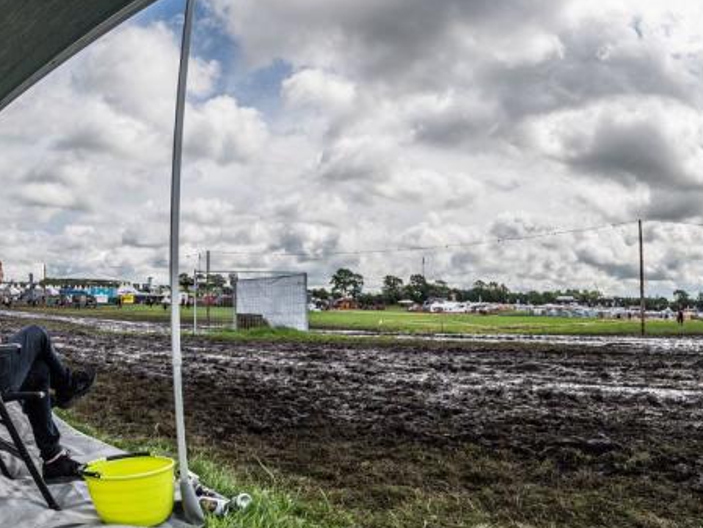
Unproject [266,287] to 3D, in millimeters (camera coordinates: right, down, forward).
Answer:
(-2534, 768, 24327)

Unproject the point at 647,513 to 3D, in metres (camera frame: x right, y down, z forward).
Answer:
(1.57, 1.33, 3.86)

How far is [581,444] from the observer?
5.77 meters

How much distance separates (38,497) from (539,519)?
7.73ft

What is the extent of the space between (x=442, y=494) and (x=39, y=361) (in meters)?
2.26

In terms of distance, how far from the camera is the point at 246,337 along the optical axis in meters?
21.5

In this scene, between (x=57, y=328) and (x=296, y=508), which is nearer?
(x=296, y=508)

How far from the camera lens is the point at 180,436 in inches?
134

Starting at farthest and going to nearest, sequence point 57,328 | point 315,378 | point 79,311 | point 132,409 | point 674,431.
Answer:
point 79,311 → point 57,328 → point 315,378 → point 132,409 → point 674,431

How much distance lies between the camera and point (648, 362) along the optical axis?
13.4 metres

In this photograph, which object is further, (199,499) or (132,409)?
(132,409)

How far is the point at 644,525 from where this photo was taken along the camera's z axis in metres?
3.64

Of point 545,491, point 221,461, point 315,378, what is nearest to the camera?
point 545,491

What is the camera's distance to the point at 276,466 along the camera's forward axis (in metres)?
5.14

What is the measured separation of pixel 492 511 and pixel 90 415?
4.45 metres

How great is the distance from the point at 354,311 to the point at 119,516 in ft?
217

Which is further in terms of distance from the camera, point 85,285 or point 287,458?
point 85,285

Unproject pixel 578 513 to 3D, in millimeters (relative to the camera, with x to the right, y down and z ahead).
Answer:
(1204, 1322, 3888)

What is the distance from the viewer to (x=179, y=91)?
136 inches

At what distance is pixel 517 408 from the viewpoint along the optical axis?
7845mm

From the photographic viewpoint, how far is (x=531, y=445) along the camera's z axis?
18.9 ft

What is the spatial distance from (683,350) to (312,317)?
97.6ft

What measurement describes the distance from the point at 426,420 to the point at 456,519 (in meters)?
3.34
